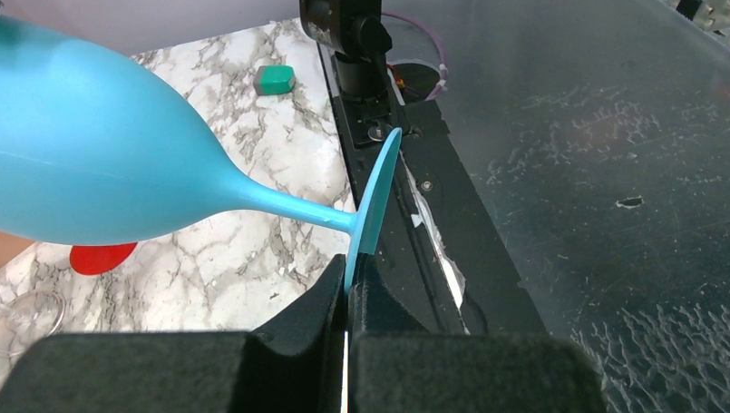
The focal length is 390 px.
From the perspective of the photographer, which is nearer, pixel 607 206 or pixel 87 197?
pixel 87 197

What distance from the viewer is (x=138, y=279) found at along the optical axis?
39.6 cm

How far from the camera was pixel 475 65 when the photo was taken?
1.763ft

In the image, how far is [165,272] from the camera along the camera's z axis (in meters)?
0.397

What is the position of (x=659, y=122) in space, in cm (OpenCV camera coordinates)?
(33.3, -9.4, 43.5)

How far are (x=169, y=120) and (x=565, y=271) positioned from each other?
1.090 ft

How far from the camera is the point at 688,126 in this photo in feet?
1.404

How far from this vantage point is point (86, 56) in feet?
0.434

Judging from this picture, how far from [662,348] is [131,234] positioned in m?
0.364

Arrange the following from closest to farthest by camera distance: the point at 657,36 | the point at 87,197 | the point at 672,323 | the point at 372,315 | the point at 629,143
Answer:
1. the point at 372,315
2. the point at 87,197
3. the point at 672,323
4. the point at 629,143
5. the point at 657,36

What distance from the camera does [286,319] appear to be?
0.085m

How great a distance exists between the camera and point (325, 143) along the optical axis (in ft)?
1.587

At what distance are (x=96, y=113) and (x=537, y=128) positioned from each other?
438mm

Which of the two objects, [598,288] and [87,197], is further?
[598,288]

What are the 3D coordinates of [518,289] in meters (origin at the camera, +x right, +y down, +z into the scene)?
(0.134, 0.072, 0.338)

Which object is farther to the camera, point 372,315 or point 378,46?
point 378,46

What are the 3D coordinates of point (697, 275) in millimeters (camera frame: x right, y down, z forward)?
(285, 59, 327)

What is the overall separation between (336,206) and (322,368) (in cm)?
37.4

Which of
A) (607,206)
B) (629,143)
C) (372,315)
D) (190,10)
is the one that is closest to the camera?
(372,315)

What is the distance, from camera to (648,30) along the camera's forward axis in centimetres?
53.8

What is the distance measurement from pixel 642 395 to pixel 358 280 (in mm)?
287

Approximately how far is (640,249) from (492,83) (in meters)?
0.270

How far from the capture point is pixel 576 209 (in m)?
0.381
